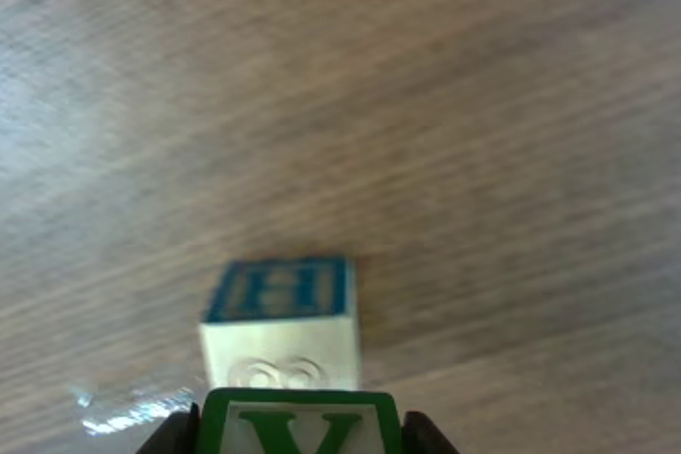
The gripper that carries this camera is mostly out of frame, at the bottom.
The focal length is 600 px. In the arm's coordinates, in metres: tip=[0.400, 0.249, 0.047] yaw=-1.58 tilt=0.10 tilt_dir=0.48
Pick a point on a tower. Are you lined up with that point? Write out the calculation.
Tower: at (278, 317)
Going straight down, the gripper lands at: (305, 357)
Error right in the image ~ -0.005 m
Error up in the image ~ 0.008 m
Image right, in the arm's axes = (cos(yaw), sin(yaw)) = (cos(-1.58), sin(-1.58)) = (-0.009, -1.000)
Image up, in the arm's axes = (-sin(yaw), cos(yaw)) = (1.000, -0.009)
Move = error right * image right + error up * image up = -0.005 * (-0.009, -1.000) + 0.008 * (1.000, -0.009) = (0.008, 0.005) m
Goal = tip + move = (0.400, 0.249) + (0.008, 0.005) = (0.408, 0.254) m
Distance to move = sqrt(0.008**2 + 0.005**2) = 0.009 m
Lined up (within 0.02 m)? 0.009 < 0.02, so yes
